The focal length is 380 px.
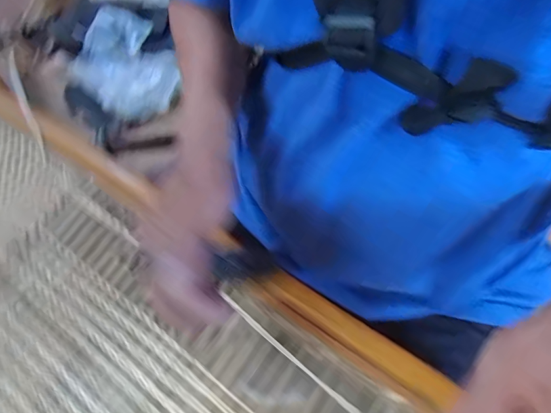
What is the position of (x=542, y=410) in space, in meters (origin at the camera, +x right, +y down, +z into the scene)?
(0.112, 0.085, 0.172)

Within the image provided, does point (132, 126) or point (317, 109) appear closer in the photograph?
point (317, 109)

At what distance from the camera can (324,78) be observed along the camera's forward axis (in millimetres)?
255

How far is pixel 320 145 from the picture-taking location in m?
0.274

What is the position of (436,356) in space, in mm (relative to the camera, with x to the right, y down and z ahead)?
(142, 132, 353)

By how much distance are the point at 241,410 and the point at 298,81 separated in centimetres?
26.5

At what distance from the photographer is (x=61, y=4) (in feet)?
3.315

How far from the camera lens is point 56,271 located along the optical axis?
1.226 ft

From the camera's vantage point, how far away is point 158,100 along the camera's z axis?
59.6 cm

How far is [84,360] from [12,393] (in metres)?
0.068

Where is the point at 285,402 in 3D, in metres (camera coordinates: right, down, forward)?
(0.007, 0.158, 0.317)

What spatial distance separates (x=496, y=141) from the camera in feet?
0.811

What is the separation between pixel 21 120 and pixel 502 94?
92.9 cm

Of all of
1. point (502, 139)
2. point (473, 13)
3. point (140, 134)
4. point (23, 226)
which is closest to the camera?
point (473, 13)

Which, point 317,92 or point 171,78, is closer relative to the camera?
point 317,92

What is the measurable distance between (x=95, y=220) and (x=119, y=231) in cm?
3.2

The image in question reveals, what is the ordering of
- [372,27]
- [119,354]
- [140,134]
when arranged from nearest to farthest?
[372,27] → [119,354] → [140,134]

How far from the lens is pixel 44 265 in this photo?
14.79 inches

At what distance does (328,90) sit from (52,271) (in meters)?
0.322

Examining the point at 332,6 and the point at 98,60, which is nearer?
the point at 332,6

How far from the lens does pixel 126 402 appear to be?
1.057 ft

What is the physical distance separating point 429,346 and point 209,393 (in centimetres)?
19.9

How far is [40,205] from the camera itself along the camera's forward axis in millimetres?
404
